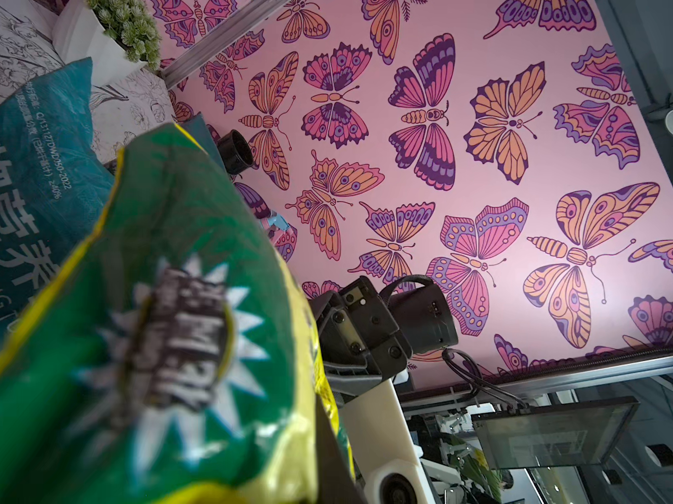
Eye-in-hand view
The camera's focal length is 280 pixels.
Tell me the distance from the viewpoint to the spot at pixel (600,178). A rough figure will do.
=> approximately 0.64 metres
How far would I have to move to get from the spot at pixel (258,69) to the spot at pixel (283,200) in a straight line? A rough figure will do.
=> approximately 0.34 metres
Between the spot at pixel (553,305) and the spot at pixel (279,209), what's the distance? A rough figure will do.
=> approximately 0.66 metres
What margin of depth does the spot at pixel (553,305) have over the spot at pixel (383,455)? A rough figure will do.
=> approximately 0.49 metres
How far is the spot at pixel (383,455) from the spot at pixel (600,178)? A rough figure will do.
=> approximately 0.72 metres
